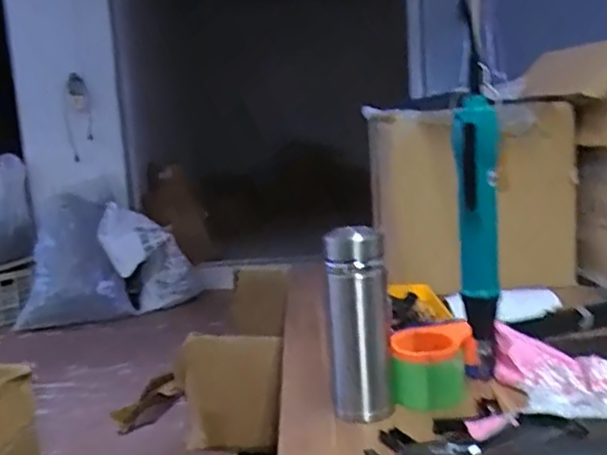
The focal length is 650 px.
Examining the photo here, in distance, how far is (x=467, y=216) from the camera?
559 millimetres

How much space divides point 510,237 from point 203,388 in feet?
2.555

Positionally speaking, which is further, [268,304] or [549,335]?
[268,304]

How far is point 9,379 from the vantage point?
2.286 ft

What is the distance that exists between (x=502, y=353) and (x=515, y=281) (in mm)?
458

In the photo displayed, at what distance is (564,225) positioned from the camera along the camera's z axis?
1172 mm

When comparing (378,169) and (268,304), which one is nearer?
(378,169)

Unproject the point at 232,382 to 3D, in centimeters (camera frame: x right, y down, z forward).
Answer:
(-16.2, 35.4, 148.2)

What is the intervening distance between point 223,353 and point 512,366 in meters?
0.832

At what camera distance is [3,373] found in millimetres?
707

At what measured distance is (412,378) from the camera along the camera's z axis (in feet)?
2.441

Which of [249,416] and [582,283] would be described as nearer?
[582,283]

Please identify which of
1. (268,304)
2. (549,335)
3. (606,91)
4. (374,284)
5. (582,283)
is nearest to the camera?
(374,284)

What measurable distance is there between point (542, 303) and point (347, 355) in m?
0.454

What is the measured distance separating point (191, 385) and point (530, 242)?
83.7 centimetres

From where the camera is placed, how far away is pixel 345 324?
2.360 feet

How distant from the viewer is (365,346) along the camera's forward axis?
28.45 inches

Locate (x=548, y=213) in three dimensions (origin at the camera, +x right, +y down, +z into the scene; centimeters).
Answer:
(44.2, -2.4, 117.3)

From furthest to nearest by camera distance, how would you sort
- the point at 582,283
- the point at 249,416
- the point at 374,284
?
the point at 249,416
the point at 582,283
the point at 374,284

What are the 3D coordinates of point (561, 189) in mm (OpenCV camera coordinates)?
(459, -68, 1156)

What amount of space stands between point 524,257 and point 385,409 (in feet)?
1.973

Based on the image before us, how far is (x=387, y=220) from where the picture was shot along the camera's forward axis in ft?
4.145

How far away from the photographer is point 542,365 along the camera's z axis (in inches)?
29.97
